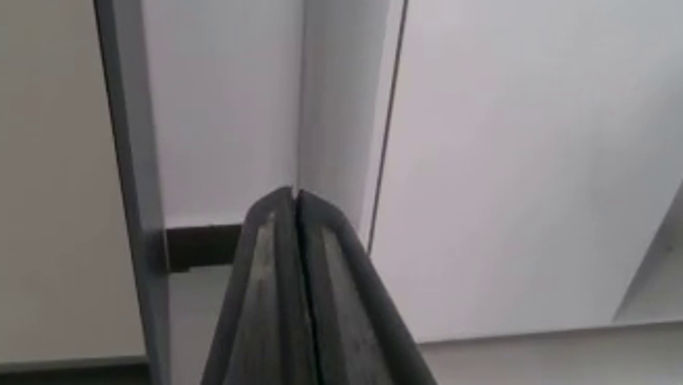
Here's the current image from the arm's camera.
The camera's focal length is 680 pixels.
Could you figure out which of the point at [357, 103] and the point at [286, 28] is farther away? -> The point at [286, 28]
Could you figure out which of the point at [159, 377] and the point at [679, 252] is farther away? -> The point at [679, 252]
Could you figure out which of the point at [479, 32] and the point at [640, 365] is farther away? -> The point at [640, 365]
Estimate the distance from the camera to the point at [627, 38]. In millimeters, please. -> 491 millimetres
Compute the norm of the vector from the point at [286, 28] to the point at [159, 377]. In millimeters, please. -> 384 millimetres
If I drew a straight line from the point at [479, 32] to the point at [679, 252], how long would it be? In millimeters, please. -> 446 millimetres
